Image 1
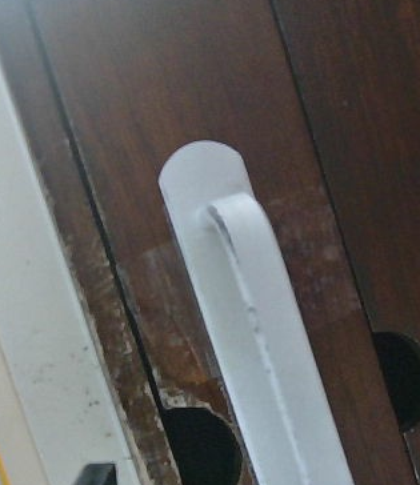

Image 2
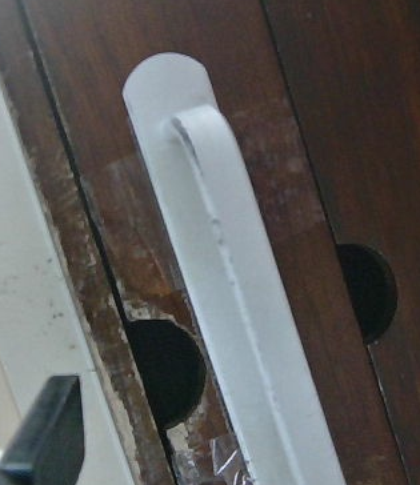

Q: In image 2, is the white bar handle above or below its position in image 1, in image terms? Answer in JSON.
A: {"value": "above"}
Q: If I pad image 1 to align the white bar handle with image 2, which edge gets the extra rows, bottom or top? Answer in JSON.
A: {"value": "bottom"}
